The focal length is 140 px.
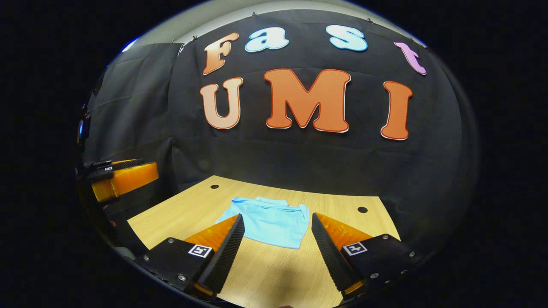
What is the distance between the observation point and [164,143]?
2.260ft

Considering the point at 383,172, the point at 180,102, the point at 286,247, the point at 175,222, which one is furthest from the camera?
the point at 180,102

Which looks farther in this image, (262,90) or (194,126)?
(194,126)

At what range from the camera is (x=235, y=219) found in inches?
5.16

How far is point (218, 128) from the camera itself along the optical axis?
72.4 cm

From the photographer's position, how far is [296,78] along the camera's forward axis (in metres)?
0.49

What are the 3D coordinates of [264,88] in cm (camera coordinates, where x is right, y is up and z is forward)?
(-4.8, 35.6, 54.9)

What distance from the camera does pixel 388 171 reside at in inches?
19.42

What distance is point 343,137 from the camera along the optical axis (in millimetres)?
523

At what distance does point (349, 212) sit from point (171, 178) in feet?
3.56

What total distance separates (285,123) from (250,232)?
509 millimetres

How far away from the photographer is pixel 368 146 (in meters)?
0.49

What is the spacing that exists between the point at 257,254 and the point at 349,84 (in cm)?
76.4

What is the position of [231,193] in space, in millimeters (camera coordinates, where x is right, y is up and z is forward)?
(-234, -219, 699)

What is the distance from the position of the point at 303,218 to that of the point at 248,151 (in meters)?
0.46

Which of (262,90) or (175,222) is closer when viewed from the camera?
(175,222)

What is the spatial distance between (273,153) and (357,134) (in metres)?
0.41

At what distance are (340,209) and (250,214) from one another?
392mm

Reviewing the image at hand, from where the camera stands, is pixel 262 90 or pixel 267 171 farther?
pixel 267 171

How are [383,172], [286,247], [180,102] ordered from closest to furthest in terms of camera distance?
[286,247]
[383,172]
[180,102]

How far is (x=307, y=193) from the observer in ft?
2.26

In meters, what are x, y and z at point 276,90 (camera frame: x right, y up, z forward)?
(0.008, 0.334, 0.532)

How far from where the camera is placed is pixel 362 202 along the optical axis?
0.54 m
